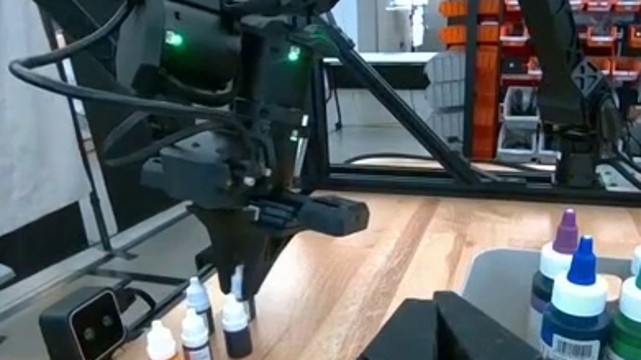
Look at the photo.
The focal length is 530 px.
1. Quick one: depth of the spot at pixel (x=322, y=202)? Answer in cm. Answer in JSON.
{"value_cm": 38.2}
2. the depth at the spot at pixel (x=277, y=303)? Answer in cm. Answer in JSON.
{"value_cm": 46.7}
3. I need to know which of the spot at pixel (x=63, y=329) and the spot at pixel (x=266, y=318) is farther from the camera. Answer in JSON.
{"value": "spot at pixel (x=266, y=318)"}
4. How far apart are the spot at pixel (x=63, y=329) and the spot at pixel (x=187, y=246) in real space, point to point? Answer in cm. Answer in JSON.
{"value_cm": 244.4}
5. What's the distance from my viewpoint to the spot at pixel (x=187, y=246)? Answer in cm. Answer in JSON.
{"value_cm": 276.0}
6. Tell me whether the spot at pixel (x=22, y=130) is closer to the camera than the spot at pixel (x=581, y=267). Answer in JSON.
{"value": false}
